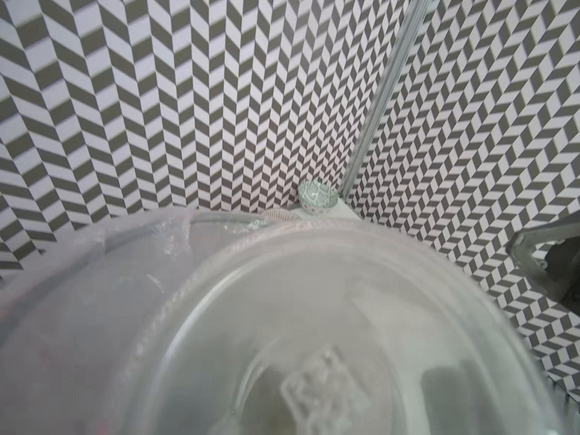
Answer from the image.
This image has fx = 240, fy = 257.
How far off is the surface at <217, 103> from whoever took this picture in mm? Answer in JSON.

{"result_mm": 443}

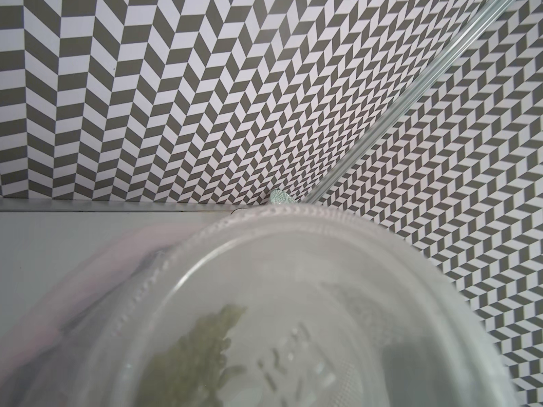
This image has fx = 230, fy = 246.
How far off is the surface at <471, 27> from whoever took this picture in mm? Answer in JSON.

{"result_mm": 522}

